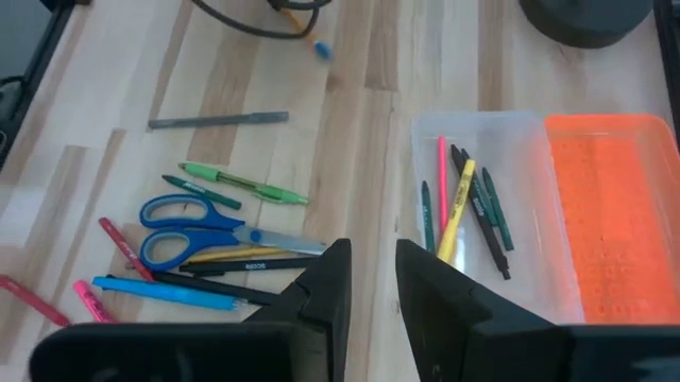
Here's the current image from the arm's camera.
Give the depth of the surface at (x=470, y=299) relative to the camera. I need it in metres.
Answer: The camera is 0.067 metres from the surface at (x=470, y=299).
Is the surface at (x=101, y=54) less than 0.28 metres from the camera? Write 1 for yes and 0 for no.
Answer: 0
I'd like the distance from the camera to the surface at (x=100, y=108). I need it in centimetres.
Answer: It's roughly 37.7 centimetres from the lens.
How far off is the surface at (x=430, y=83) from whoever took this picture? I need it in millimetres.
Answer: About 399 millimetres from the camera.
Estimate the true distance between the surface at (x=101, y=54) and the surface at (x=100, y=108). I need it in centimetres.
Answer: I'd say 7.3 centimetres.
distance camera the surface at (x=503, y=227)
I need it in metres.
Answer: I'd say 0.341 metres.
